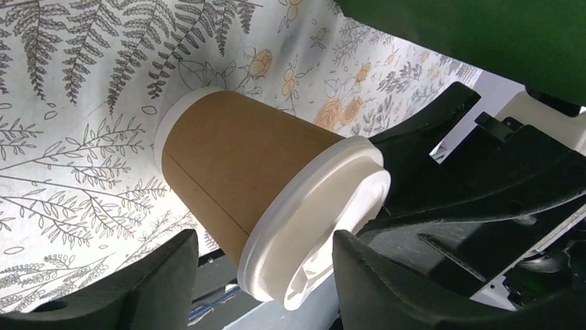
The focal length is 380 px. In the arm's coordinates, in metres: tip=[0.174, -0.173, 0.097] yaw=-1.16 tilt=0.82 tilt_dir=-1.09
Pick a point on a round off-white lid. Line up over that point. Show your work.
Round off-white lid: at (331, 199)
Where the gripper would land: (266, 231)
Error right in the image ≈ 0.022 m
Error up in the image ≈ 0.011 m
Image right, in the arm's axes = (cos(yaw), sin(yaw)) = (cos(-1.16), sin(-1.16)) = (0.399, -0.917)
Image up, in the arm's axes = (-sin(yaw), cos(yaw)) = (0.917, 0.399)
Move = error right * image right + error up * image up = 0.022 * (0.399, -0.917) + 0.011 * (0.917, 0.399) = (0.019, -0.016) m
Goal = tip + move = (0.174, -0.173) + (0.019, -0.016) = (0.193, -0.189) m
Length of the move = sqrt(0.019^2 + (-0.016)^2) = 0.025 m
Already lined up (within 0.02 m)? 0.025 >= 0.02, so no
